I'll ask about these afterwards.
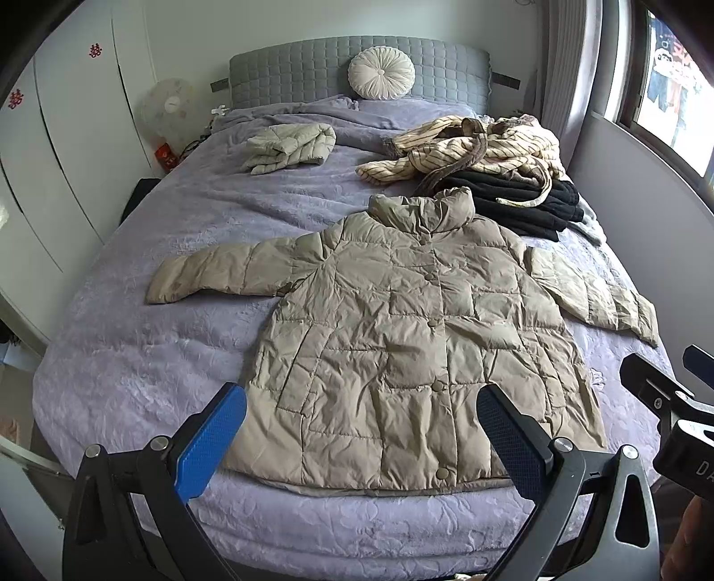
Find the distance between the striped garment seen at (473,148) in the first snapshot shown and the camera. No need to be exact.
around 59 centimeters
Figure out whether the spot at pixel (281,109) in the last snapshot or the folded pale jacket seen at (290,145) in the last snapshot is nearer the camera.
the folded pale jacket seen at (290,145) in the last snapshot
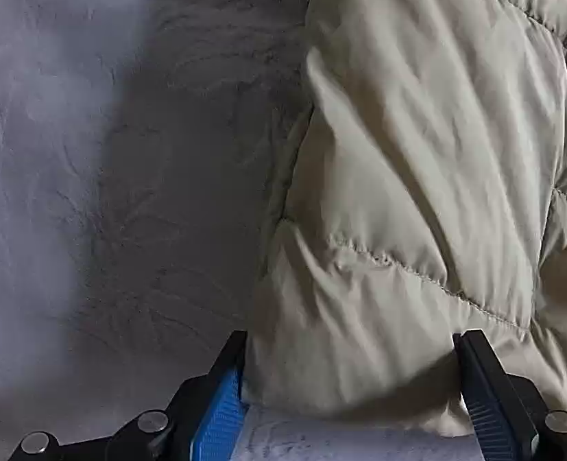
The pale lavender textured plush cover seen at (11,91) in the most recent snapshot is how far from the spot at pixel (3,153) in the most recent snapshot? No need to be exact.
around 3 centimeters
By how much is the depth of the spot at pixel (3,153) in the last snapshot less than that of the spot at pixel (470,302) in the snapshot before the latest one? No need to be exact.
26 centimeters
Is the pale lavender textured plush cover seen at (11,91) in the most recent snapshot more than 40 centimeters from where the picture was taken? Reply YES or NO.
NO
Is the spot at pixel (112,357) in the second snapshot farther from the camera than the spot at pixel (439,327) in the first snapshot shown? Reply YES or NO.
NO
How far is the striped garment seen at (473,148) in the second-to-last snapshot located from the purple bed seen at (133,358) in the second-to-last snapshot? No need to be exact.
around 92 centimeters
